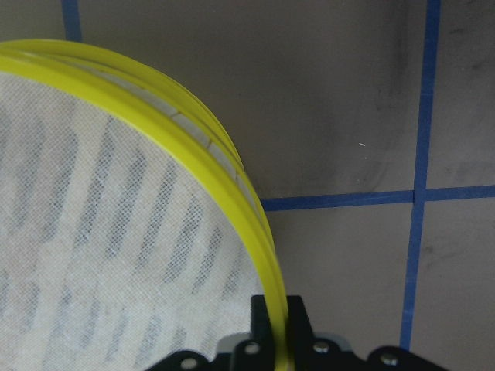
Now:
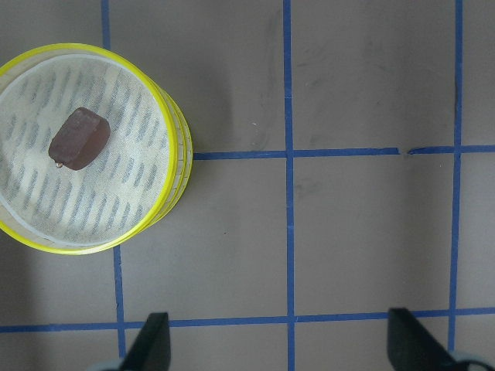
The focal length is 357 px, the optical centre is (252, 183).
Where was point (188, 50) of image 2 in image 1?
[242, 0]
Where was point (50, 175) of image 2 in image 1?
out of view
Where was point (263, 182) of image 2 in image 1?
[370, 245]
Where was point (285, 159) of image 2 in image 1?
[410, 205]
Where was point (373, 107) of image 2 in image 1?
out of view
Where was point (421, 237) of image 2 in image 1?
out of view
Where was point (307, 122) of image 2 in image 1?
[455, 140]
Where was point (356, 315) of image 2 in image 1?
out of view
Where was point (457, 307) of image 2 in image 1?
out of view
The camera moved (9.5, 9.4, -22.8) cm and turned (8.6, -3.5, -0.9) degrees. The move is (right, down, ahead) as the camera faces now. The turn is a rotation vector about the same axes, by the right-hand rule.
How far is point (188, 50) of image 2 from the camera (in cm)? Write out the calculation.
Match in image 1: (242, 0)
Lens distortion: small
Without the rotation = (242, 0) rotated by (-8.6, 3.5, 0.9) degrees = (266, 63)
Parallax in x = 266 − 188 = 78 px
Pixels from centre = 266 − 252 = 14 px
Depth = (focal length × move right − pixels from centre × move ahead) / parallax = (357 × 9.5 − 14 × (-22.8)) / 78 = (3391.5 − (-319.2)) / 78 = 3710.7 / 78 = 47.6 cm
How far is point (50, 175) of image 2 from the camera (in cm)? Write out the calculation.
Match in image 1: out of view, so can't triangulate
Estimated depth ≈ 40.5 cm
